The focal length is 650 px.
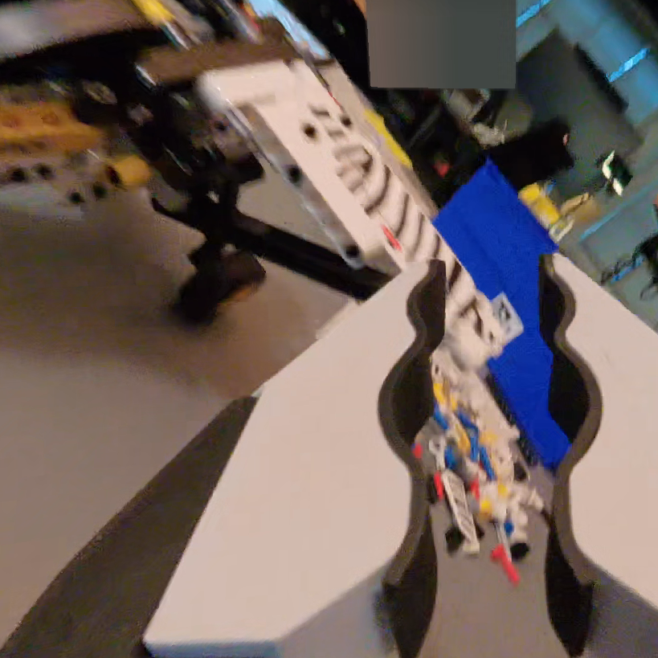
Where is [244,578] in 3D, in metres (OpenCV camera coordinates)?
(-0.008, 0.027, 0.074)

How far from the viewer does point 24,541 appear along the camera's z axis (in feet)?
0.52

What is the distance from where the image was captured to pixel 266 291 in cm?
31.8

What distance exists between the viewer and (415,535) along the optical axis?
0.07 m

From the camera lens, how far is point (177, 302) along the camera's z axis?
0.26m

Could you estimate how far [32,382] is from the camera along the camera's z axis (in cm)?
18.8

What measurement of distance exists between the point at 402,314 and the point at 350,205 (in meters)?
0.07

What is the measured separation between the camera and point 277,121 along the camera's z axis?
0.574 feet

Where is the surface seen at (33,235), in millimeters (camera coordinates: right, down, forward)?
(-82, -28, 226)

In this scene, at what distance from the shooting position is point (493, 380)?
0.52m

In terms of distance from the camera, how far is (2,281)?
0.20m

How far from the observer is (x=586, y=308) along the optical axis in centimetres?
10.8

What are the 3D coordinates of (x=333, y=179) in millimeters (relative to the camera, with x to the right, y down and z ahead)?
(4, -39, 176)
